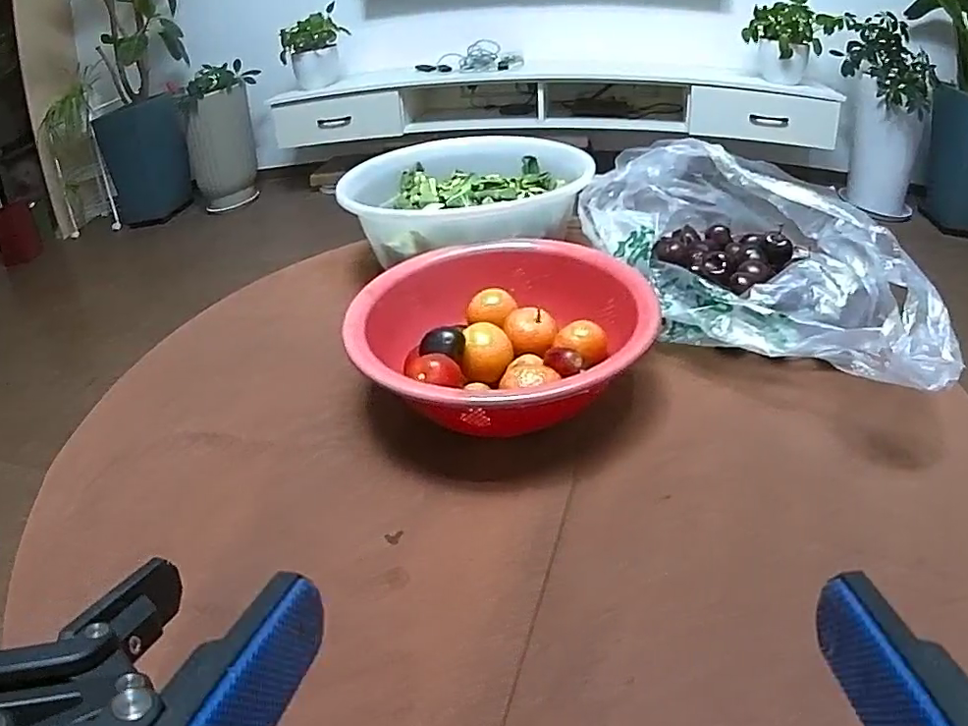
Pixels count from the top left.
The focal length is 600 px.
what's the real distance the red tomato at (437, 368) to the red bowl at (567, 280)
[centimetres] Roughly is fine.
Looks like 12 centimetres.
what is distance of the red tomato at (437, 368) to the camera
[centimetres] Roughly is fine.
Roughly 35 centimetres.
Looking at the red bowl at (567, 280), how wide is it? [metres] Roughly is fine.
Around 0.18 metres across.
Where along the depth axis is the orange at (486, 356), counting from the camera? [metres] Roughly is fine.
0.36 metres or so.
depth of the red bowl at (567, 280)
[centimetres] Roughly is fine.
Close to 41 centimetres.
